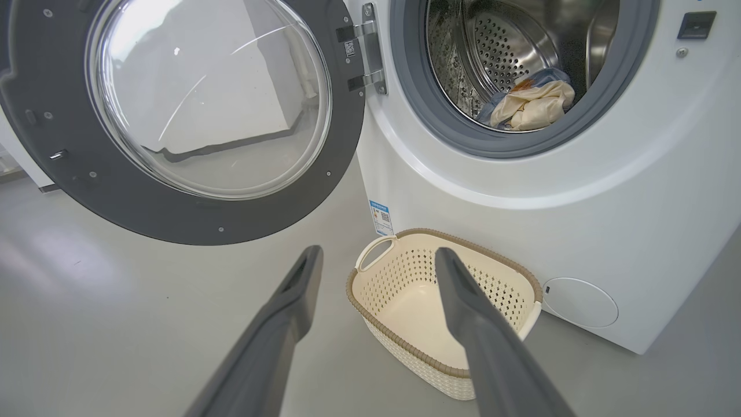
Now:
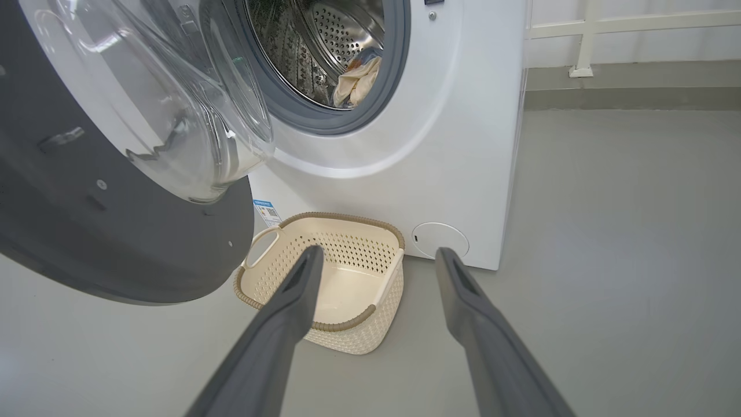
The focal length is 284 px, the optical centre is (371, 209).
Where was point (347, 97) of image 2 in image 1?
[508, 119]
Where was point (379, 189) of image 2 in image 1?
[523, 227]
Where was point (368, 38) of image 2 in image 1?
[530, 54]
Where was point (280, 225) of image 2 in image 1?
[397, 234]
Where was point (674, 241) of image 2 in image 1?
out of view
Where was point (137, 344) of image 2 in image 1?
[241, 305]
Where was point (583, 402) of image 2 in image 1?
out of view
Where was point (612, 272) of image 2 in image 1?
out of view
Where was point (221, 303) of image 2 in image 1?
[319, 291]
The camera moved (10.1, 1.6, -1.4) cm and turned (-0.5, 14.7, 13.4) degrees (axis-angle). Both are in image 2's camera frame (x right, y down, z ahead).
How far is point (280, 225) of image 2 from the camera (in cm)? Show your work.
In image 1: (397, 234)
Lens distortion: small
Without the rotation = (397, 234) rotated by (0.5, -14.7, -13.4) degrees = (329, 233)
Parallax in x = 329 - 280 = 49 px
Pixels from centre = 329 - 371 = -42 px
Depth = (focal length · move right - pixels from centre · move ahead) / parallax = (284 · 10.1 - (-42) · (-1.4)) / 49 = (2868.4 - 58.8) / 49 = 2809.6 / 49 = 57.3 cm
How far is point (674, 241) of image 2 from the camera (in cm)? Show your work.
In image 1: out of view, so can't triangulate
Estimated depth ≈ 48.8 cm
